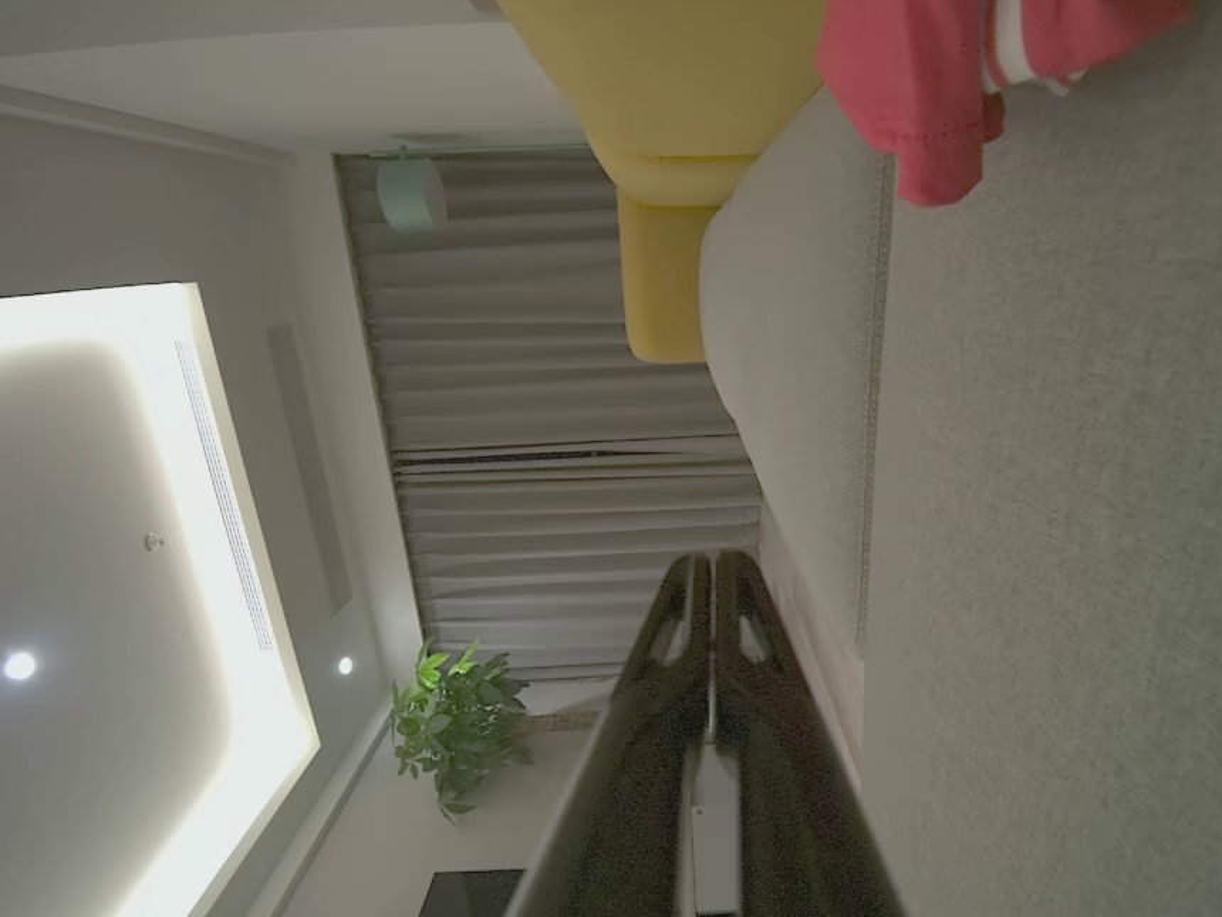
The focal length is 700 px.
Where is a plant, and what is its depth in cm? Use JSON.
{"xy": [455, 712], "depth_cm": 342.7}
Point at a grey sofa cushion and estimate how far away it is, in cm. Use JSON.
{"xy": [796, 239], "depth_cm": 67.6}
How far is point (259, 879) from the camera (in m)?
2.91
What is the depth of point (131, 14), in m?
1.49
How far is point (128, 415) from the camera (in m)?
2.57
